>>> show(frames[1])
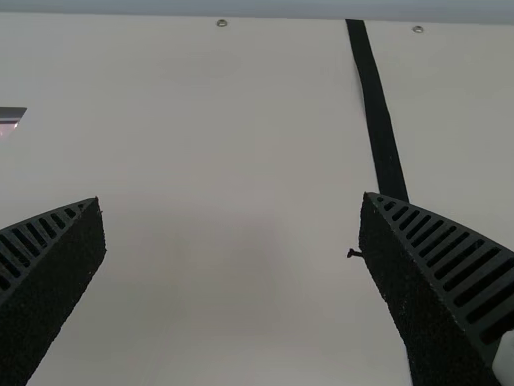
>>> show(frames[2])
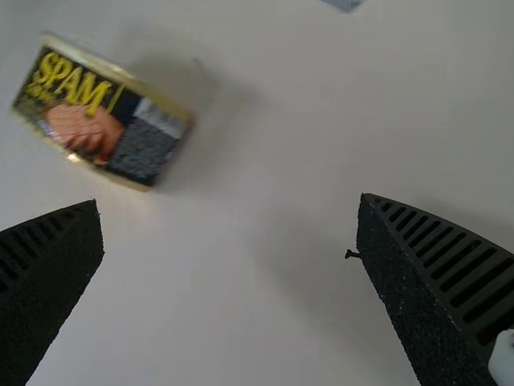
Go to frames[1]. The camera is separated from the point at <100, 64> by 18.5 in.
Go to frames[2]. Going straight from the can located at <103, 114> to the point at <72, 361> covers 5.5 in.
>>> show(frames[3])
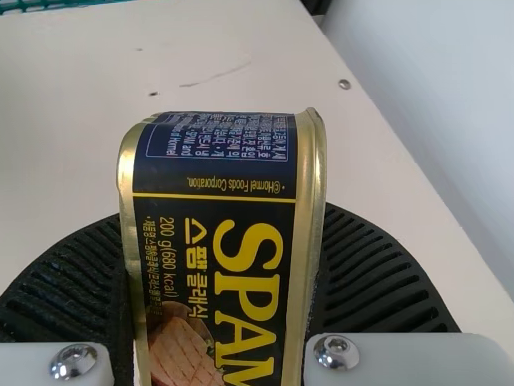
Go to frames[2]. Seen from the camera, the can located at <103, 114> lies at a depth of 7.3 in.
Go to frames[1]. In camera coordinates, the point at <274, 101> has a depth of 16.8 in.
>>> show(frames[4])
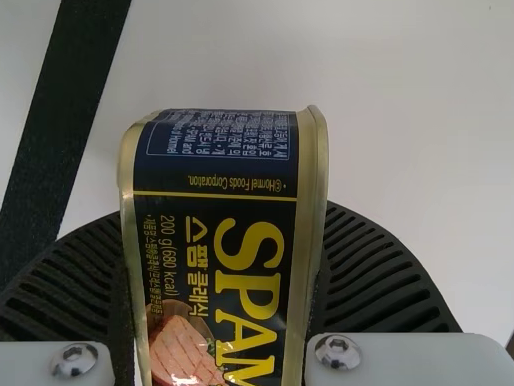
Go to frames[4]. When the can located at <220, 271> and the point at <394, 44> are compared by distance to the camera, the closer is the can located at <220, 271>.
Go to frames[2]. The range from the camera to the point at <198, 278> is 7.7 in.
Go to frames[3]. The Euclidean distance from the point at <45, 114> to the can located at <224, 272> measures 12.5 in.
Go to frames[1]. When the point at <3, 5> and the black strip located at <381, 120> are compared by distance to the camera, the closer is the black strip located at <381, 120>.
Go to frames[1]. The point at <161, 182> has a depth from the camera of 13.9 in.
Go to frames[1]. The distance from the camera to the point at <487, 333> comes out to 2.6 in.
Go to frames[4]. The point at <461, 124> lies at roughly 8.6 in from the camera.
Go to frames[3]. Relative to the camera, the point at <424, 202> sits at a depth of 15.4 in.
